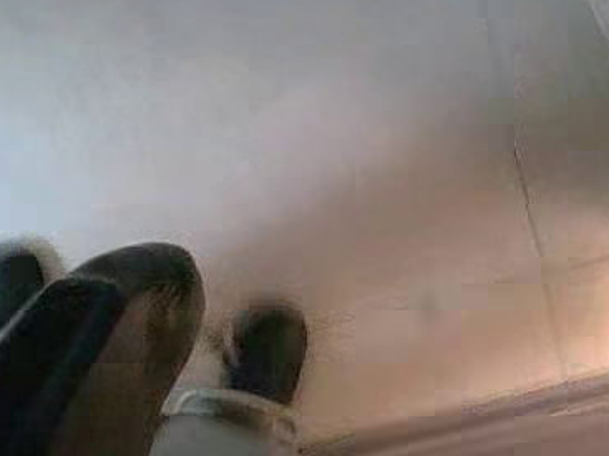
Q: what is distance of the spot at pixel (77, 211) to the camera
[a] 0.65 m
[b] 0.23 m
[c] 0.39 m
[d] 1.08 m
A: a
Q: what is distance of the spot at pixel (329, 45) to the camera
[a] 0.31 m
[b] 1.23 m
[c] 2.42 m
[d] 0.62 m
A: d
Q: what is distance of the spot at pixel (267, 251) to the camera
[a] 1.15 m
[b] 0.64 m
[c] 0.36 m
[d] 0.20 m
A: b
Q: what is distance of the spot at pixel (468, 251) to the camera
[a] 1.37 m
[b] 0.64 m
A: b
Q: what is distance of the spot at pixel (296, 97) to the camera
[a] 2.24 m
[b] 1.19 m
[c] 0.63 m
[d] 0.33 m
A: c
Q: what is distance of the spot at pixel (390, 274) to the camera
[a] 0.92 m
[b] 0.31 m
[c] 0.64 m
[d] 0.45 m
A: c
